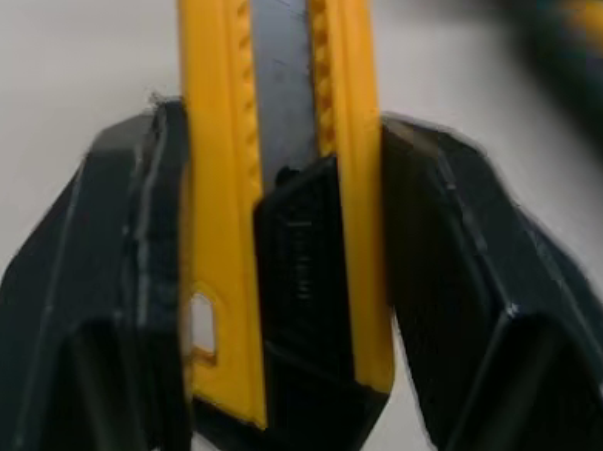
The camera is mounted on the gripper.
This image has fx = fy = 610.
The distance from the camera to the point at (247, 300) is 8.9 cm.
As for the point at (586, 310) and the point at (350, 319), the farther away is the point at (350, 319).
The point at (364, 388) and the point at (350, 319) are 1.0 cm apart.
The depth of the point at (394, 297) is 8.6 cm.
